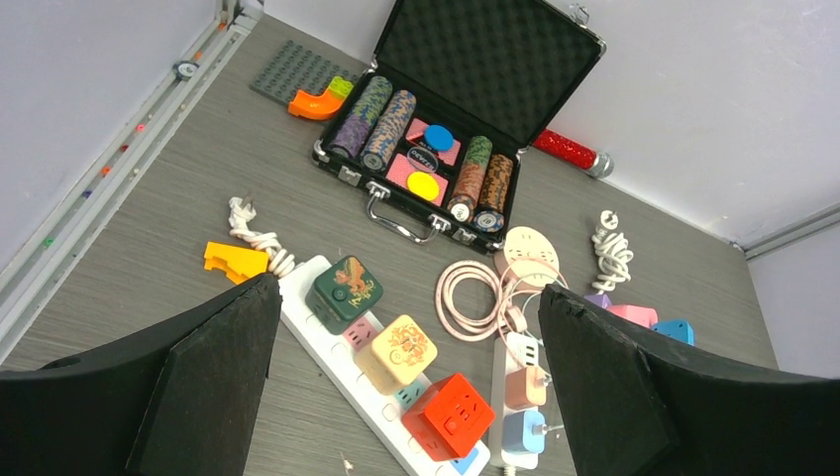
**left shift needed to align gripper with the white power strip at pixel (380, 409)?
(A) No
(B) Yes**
B

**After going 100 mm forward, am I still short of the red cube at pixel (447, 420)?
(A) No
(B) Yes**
A

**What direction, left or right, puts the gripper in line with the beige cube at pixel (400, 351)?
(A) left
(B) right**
A

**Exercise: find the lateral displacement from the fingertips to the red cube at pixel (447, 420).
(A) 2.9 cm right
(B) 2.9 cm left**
A

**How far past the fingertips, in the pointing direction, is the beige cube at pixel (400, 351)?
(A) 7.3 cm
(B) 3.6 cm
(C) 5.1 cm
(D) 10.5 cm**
D

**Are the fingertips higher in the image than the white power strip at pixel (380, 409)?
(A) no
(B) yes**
B

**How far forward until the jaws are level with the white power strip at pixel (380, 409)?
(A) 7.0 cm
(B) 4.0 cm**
A

